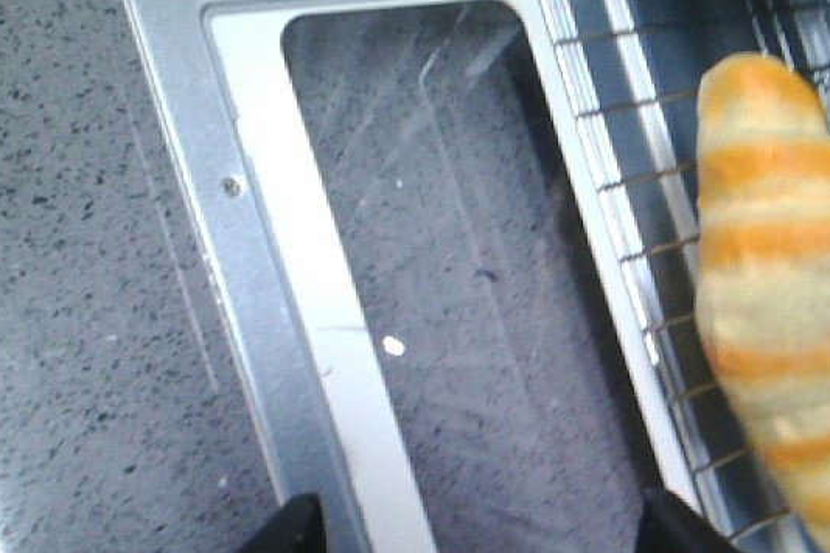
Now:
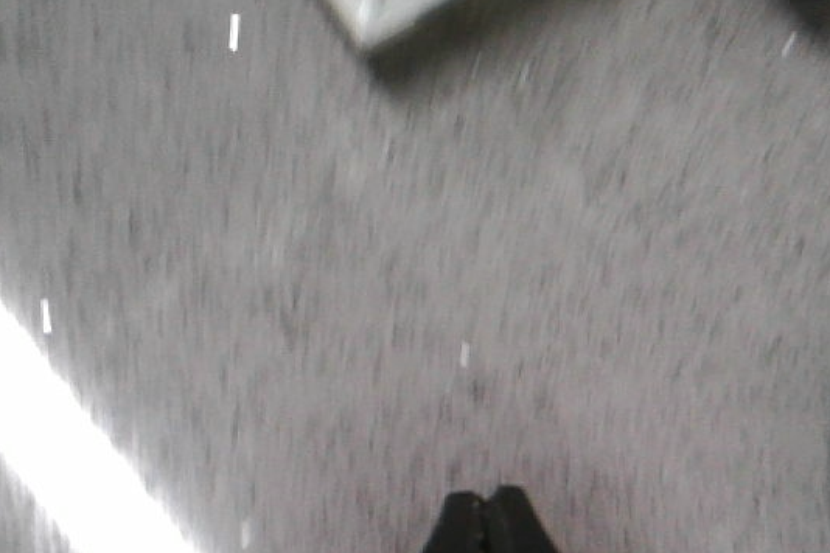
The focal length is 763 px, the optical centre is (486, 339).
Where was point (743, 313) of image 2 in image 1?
out of view
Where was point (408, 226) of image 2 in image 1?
out of view
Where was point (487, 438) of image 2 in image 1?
out of view
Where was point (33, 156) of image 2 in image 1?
out of view
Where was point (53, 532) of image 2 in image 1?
out of view
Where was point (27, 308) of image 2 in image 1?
out of view
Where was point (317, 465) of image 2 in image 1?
out of view
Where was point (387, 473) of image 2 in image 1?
out of view
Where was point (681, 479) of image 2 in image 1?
out of view
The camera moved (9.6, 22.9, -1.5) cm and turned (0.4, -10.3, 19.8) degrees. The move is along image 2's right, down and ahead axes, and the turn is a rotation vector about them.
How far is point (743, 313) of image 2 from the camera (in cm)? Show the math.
In image 1: out of view, so can't triangulate
Depth by eye: about 27.9 cm
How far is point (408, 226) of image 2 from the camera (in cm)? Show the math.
In image 1: out of view, so can't triangulate
Depth by eye: about 25.4 cm
